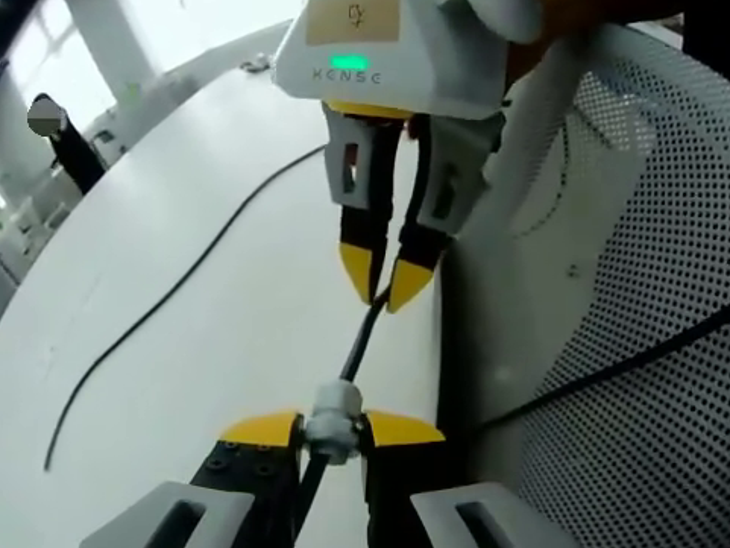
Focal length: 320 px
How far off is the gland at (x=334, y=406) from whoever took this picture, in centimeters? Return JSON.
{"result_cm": 11.0}
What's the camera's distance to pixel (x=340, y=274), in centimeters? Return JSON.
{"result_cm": 31.7}
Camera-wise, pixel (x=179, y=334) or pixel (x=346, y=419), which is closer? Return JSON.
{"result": "pixel (x=346, y=419)"}
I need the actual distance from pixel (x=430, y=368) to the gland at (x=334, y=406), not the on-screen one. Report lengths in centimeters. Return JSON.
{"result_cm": 14.3}
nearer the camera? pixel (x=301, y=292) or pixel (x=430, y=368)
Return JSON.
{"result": "pixel (x=430, y=368)"}
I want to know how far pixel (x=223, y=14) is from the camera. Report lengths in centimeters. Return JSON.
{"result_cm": 156.2}
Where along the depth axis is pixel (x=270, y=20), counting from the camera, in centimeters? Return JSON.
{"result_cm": 164.0}
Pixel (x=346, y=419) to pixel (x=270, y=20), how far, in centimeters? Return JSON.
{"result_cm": 244.4}
